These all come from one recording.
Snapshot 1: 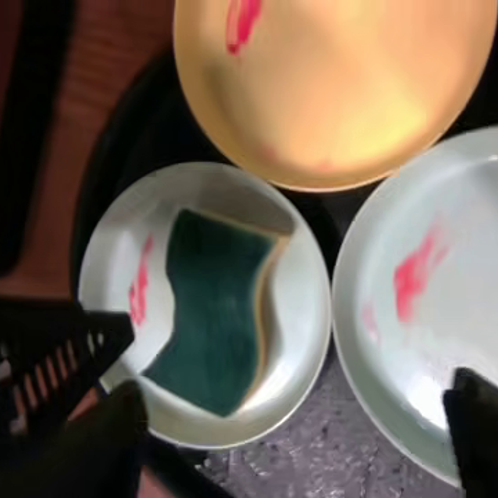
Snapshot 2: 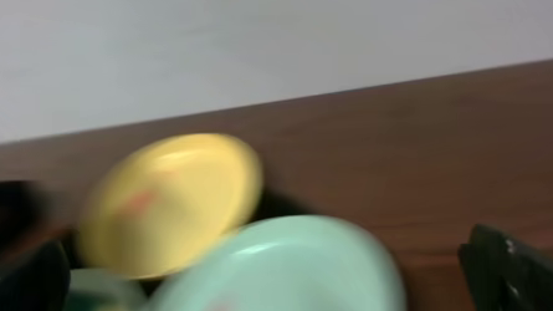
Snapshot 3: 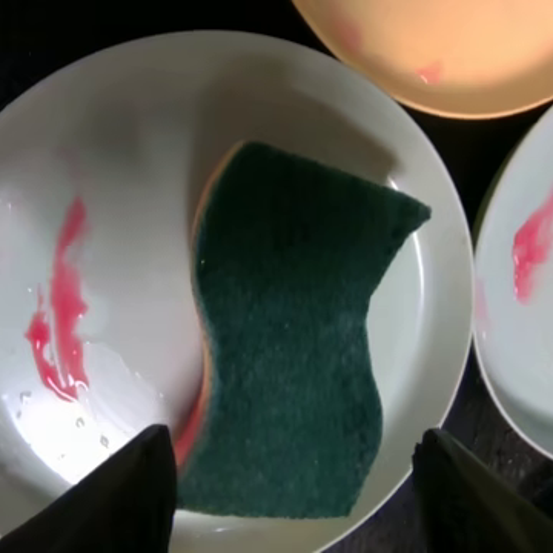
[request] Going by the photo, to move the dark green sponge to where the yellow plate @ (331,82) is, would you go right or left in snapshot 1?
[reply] right
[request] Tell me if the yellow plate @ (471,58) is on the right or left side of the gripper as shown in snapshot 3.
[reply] right
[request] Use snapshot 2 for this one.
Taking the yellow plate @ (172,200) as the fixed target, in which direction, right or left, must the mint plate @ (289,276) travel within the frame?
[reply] left
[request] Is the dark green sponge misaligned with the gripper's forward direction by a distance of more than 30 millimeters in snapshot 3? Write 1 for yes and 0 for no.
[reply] 0
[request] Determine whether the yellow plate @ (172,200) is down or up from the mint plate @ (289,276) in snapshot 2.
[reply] up
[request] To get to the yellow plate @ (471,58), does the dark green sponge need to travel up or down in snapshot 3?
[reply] up
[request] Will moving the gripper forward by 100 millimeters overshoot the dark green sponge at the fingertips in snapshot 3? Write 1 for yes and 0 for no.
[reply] 1
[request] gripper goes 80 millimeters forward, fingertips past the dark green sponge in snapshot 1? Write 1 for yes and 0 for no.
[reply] 0
